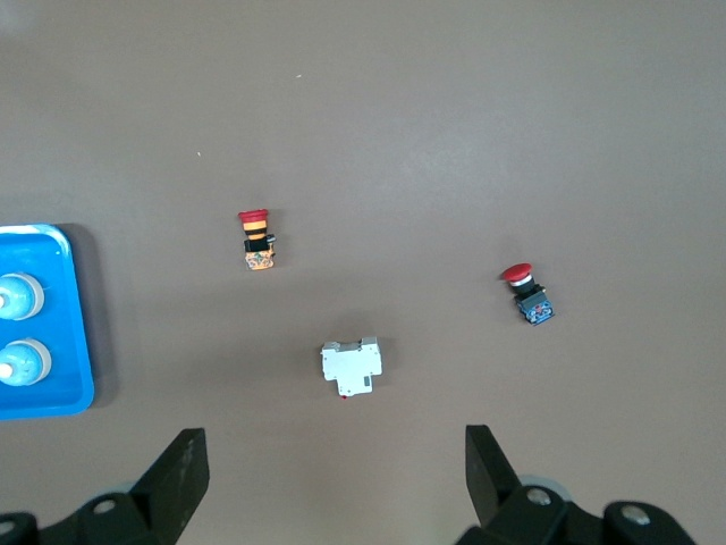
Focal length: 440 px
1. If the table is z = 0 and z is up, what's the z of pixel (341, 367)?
34 mm
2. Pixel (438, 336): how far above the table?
0 mm
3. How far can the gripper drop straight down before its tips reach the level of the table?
440 mm
